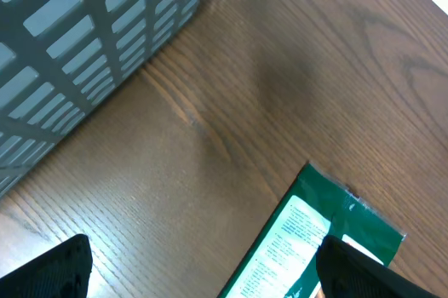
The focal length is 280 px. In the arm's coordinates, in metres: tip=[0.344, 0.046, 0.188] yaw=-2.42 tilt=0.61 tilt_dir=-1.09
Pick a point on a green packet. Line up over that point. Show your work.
Green packet: pixel (320, 209)
Spot straight below the gripper: (170, 210)
Gap right in the picture: about 0.162 m
Gap up in the picture: about 0.001 m
Picture right, in the arm's axes = (cos(yaw), sin(yaw)) = (cos(-2.42), sin(-2.42)) = (-0.751, -0.661)
Picture up, in the arm's axes = (-sin(yaw), cos(yaw)) = (0.661, -0.751)
Move = gap right * picture right + gap up * picture up = 0.162 * (-0.751, -0.661) + 0.001 * (0.661, -0.751) = (-0.121, -0.108) m
Goal = tip + move = (0.344, 0.046) + (-0.121, -0.108) = (0.223, -0.062) m
Length of the move = sqrt((-0.121)^2 + (-0.108)^2) = 0.162 m
Lined up before the move (within 0.02 m)? 0.162 >= 0.02, so no
